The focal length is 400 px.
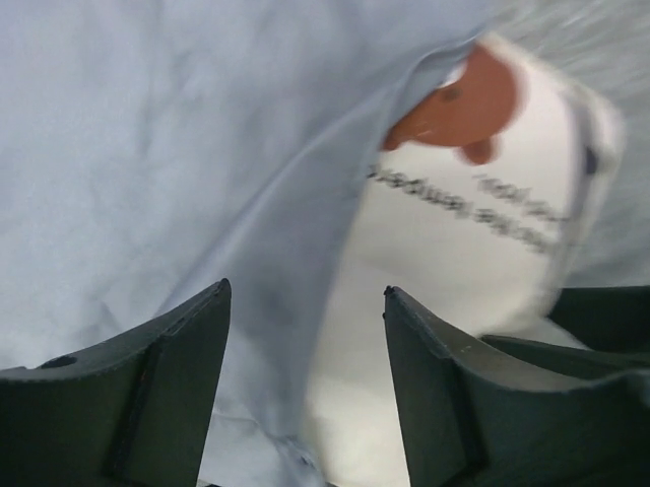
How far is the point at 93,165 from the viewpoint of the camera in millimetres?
190

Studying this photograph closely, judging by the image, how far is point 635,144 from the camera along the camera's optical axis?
33.8 cm

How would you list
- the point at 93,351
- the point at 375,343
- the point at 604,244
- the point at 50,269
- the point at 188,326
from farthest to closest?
1. the point at 604,244
2. the point at 375,343
3. the point at 50,269
4. the point at 188,326
5. the point at 93,351

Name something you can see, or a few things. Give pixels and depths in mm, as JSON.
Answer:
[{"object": "pillowcase hem", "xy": [306, 264], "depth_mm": 200}, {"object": "pillow", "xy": [457, 255], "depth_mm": 214}]

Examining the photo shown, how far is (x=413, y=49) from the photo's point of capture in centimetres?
19.7

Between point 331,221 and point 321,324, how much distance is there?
2.12 inches

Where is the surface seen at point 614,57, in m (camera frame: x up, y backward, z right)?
(0.155, -0.324, 0.240)

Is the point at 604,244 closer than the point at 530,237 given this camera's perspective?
No

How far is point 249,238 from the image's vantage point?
190 mm

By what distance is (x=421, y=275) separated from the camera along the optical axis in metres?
0.21

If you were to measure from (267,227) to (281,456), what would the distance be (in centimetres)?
12.4

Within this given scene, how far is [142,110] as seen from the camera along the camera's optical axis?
7.16 inches

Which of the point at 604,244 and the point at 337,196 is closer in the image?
the point at 337,196

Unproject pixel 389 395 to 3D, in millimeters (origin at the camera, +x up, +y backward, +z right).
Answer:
(-83, -222, 37)

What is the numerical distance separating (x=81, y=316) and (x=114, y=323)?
14 millimetres

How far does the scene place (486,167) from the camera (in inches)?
8.38

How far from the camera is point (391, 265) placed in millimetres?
210

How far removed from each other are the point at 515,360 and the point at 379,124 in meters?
0.14
